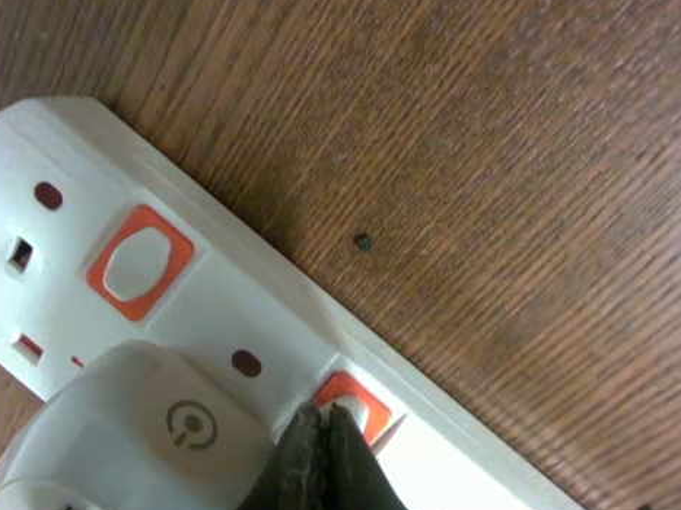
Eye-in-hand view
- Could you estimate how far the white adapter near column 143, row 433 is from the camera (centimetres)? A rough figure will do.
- 8 cm
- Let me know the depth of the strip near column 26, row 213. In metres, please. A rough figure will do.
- 0.10 m
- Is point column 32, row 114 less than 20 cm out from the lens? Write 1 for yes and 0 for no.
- 1
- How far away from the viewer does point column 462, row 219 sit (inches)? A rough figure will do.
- 4 in
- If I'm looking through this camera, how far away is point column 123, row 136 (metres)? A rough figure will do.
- 0.11 m
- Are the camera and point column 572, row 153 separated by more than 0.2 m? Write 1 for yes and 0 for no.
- 0
